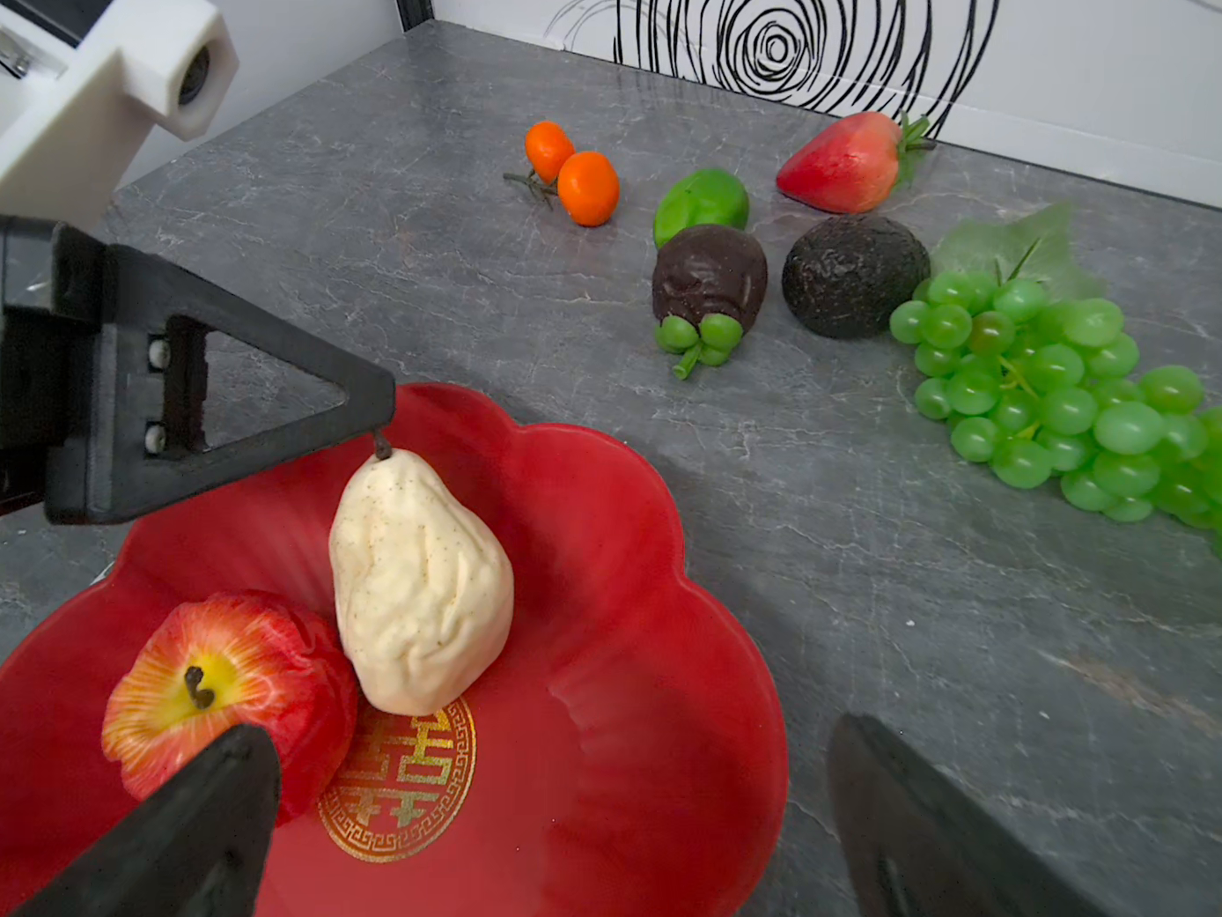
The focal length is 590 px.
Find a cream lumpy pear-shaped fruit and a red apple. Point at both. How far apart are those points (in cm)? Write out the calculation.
Cream lumpy pear-shaped fruit: at (424, 580), depth ≈ 18.8 cm
Red apple: at (243, 658), depth ≈ 17.9 cm
Gap across the image ≈ 5.7 cm
Depth gap = 18.8 - 17.9 = 0.9 cm
Total distance = sqrt(gap across the image^2 + depth gap^2) = sqrt(5.7^2 + 0.9^2) = 5.8 cm
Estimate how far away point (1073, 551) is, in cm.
24.3
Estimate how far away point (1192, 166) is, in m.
0.387
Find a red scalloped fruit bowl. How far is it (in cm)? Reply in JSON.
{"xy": [612, 834], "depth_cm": 18.6}
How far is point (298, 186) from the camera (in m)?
0.477
